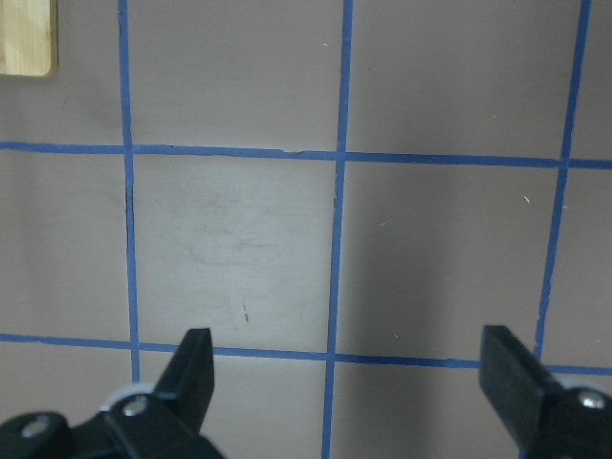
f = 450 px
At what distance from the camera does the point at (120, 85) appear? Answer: roughly 48.7 centimeters
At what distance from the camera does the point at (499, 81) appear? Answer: roughly 46.4 centimeters
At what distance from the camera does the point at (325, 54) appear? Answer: roughly 46.9 centimeters
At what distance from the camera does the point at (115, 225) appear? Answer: roughly 51.7 centimeters
